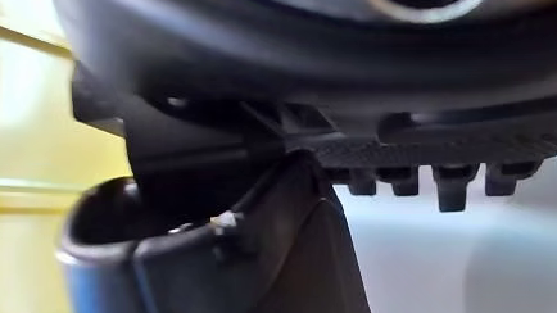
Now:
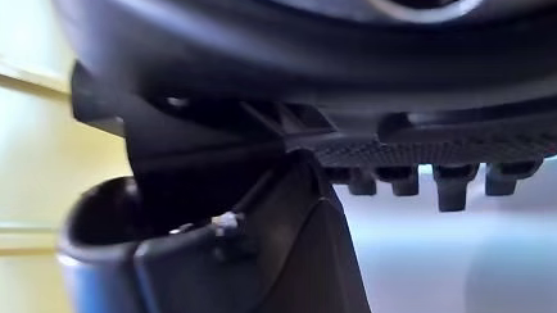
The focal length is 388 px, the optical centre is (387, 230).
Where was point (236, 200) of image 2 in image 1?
on the gripper
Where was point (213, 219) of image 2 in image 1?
on the gripper
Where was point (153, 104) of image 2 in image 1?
on the gripper
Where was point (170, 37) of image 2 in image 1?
on the gripper
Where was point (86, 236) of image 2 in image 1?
on the gripper
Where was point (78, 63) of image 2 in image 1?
on the gripper
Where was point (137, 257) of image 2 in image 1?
on the gripper
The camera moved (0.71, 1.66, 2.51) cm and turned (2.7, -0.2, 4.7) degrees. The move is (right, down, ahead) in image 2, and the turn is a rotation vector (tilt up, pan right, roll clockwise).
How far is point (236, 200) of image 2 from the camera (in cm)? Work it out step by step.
In image 1: it moves with the camera, so can't triangulate
Estimated depth: about 7.6 cm
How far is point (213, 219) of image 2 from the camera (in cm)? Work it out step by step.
In image 1: it moves with the camera, so can't triangulate
Estimated depth: about 5.6 cm
